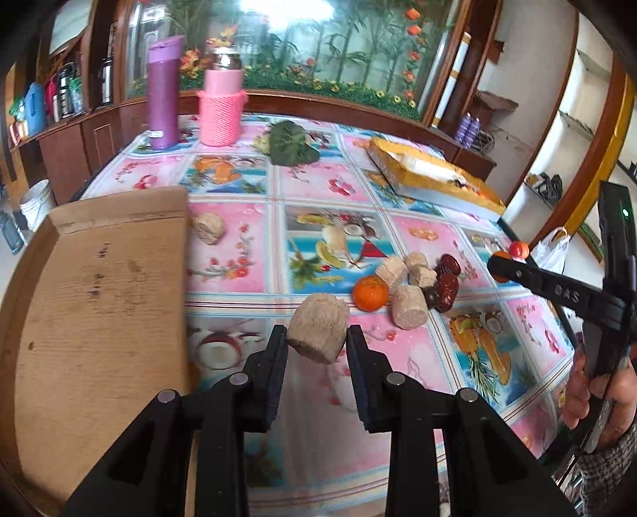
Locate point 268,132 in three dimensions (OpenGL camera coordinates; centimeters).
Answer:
(-8.2, 22.6, -35.9)

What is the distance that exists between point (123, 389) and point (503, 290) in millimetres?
439

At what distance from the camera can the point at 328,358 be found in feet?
0.374

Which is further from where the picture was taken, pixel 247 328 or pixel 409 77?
pixel 409 77

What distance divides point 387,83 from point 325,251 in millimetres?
1408

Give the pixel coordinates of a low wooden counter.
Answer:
(60,131)

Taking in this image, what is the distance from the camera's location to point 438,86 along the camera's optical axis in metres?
1.027

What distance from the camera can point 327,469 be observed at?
0.116 meters

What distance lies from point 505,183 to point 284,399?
1.831 meters

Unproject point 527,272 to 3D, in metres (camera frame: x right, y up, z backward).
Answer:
(0.174, -0.004, -0.147)

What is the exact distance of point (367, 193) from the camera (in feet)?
1.156

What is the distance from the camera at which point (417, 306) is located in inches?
7.17

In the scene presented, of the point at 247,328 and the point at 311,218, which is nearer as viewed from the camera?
the point at 247,328

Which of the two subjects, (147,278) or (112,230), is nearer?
(147,278)

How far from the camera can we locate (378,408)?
0.068 meters

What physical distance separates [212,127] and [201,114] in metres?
0.035

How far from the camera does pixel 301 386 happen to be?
0.508 feet

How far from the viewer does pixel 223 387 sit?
0.236 feet
